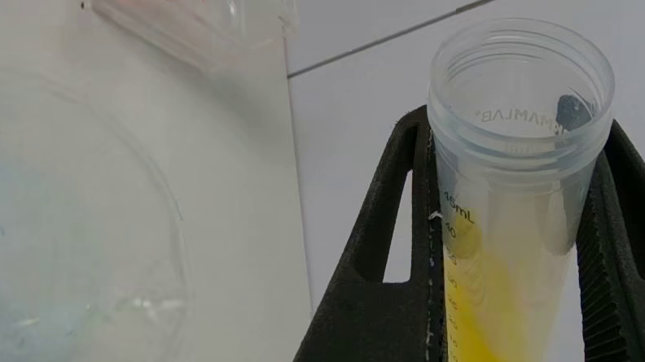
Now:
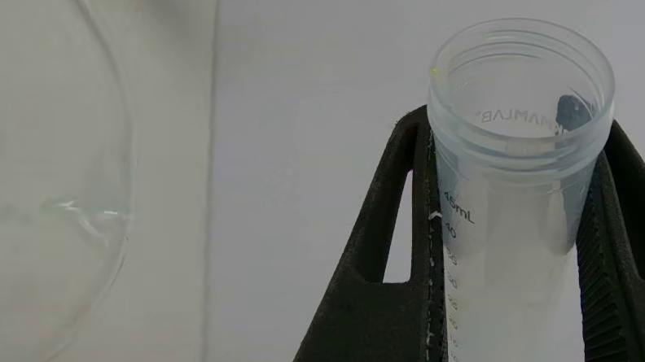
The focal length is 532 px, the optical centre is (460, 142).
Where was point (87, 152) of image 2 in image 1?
[192, 251]
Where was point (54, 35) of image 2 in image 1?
[152, 155]
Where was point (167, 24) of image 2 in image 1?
[247, 125]
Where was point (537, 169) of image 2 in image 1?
moved
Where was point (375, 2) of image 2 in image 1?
[425, 63]
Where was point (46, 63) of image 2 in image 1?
[148, 181]
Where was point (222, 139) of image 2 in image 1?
[312, 217]
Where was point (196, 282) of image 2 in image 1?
hidden
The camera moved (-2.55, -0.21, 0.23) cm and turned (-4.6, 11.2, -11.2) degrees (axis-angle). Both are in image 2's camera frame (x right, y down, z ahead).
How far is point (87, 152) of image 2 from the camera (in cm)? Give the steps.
In image 1: (192, 251)
Lens distortion: small
Corrected for the turn = (192, 251) rotated by (4.6, -11.2, 11.2) degrees = (35, 147)
Parallax in x = 35 - 87 = -52 px
Pixels from centre = 35 - 460 = -425 px
Depth = (focal length × move right - pixels from centre × move ahead) / parallax = (532 × (-2.55) - (-425) × 0.23) / (-52) = (-1356.6 - (-97.75)) / (-52) = -1258.85 / (-52) = 24.2 cm
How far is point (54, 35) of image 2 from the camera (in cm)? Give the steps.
In image 1: (152, 155)
Lens distortion: small
Corrected for the turn = (152, 155) rotated by (4.6, -11.2, 11.2) degrees = (0, 30)
Parallax in x = 0 - 54 = -54 px
Pixels from centre = 0 - 460 = -460 px
Depth = (focal length × move right - pixels from centre × move ahead) / parallax = (532 × (-2.55) - (-460) × 0.23) / (-54) = (-1356.6 - (-105.8)) / (-54) = -1250.8 / (-54) = 23.2 cm
